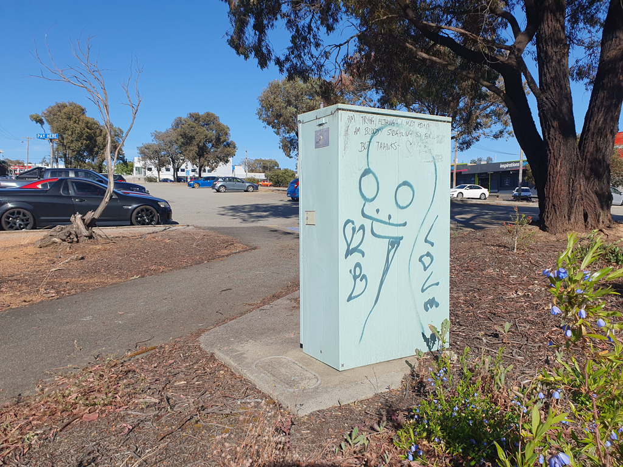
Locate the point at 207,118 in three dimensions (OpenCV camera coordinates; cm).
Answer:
(-1517, -1668, 6581)

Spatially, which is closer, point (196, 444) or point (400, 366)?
point (196, 444)

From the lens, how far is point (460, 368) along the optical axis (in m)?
3.39

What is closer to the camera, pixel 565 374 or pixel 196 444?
pixel 565 374

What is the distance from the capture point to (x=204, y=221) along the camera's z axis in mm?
16766

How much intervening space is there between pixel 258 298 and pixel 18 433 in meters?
3.56

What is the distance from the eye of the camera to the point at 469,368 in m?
3.30

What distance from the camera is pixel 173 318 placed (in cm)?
528

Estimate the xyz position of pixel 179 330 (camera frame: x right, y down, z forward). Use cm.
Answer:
(-141, 104, 486)

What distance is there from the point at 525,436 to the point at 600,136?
7.56m

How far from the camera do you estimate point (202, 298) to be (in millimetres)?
6117

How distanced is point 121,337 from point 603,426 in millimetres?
4241

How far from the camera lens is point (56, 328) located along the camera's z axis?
16.1 feet

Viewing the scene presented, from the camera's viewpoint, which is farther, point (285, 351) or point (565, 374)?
point (285, 351)

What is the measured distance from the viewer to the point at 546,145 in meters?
7.78

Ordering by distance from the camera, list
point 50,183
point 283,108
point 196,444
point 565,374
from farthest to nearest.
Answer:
1. point 283,108
2. point 50,183
3. point 196,444
4. point 565,374

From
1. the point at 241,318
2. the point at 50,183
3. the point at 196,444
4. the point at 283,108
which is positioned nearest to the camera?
the point at 196,444

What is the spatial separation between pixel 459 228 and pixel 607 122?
530 centimetres

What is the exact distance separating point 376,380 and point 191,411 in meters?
1.31

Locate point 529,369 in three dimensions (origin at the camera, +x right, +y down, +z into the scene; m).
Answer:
(1.60, 1.00, 3.33)

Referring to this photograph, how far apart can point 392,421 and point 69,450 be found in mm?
1901

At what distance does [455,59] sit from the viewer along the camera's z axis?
41.6 ft

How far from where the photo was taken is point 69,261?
795cm
